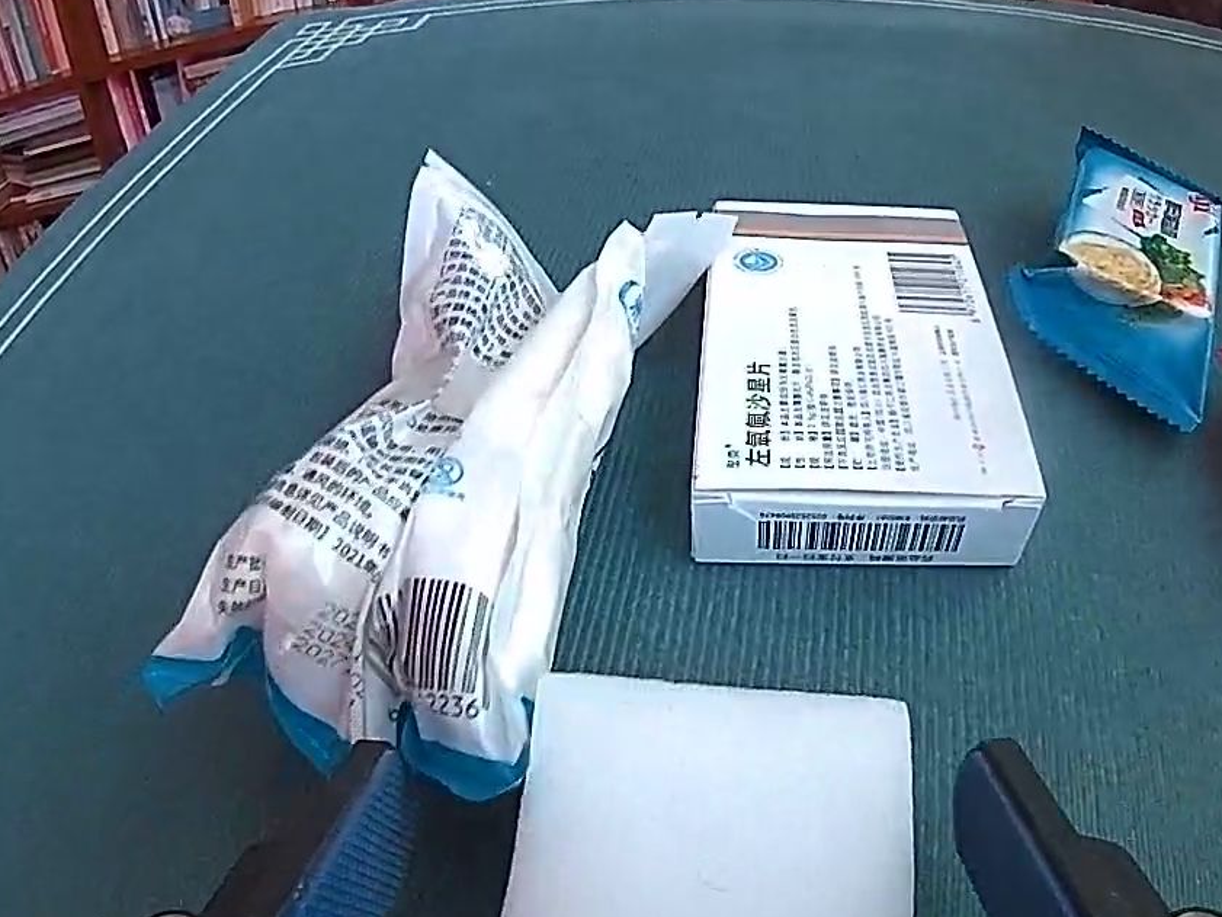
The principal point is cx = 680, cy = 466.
Can you work out the 3D position of the blue snack packet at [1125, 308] relative to the camera? Please use x right, y down, z forward and give the numbers in cm.
=> [10.2, -4.9, 19.1]
